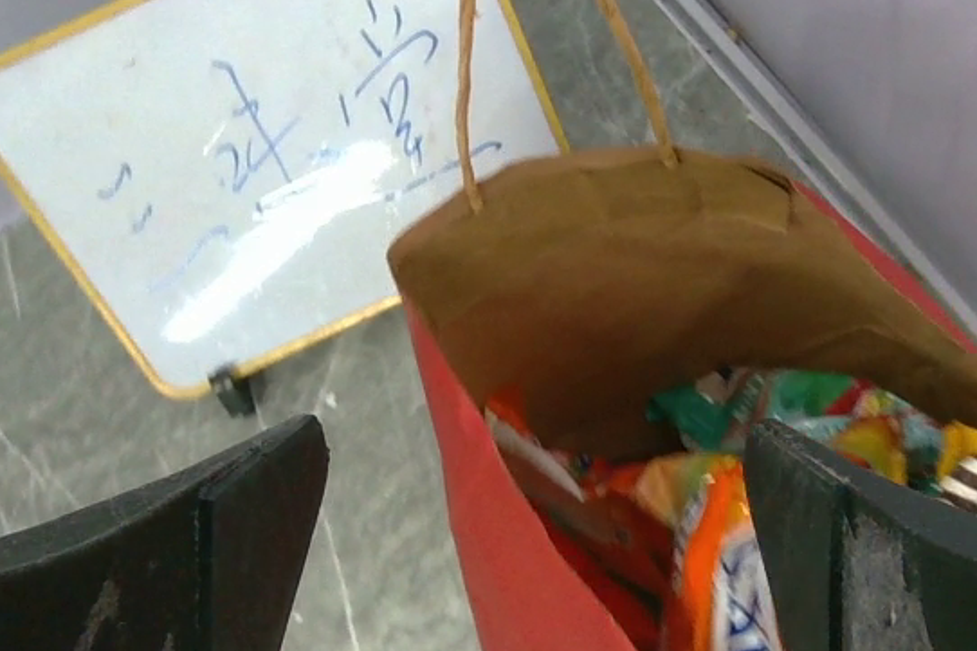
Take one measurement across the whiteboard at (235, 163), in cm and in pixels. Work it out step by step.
True span ≈ 25.7 cm
Endpoints: (56, 246), (457, 61)
Apparent span = √((457 - 56)² + (246 - 61)²) = 442 px
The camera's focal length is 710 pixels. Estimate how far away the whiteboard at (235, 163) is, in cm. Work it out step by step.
Distance = focal length · true span / apparent span = 710 · 25.7 / 442 = 41.3 cm
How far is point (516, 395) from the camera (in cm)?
35.4
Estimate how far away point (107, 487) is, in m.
0.481
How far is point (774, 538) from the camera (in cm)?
12.7
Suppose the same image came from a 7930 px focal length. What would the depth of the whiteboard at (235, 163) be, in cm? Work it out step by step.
Distance = focal length · true span / apparent span = 7930 · 25.7 / 442 = 461.1 cm
